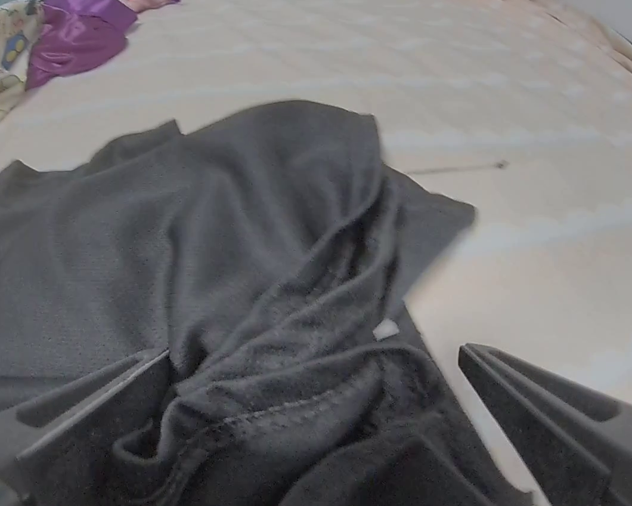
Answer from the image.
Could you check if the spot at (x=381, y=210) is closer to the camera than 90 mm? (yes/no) No
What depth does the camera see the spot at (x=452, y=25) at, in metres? 0.293 m
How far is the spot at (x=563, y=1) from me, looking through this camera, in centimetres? 37.8 cm
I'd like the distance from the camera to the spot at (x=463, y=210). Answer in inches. 5.7 in
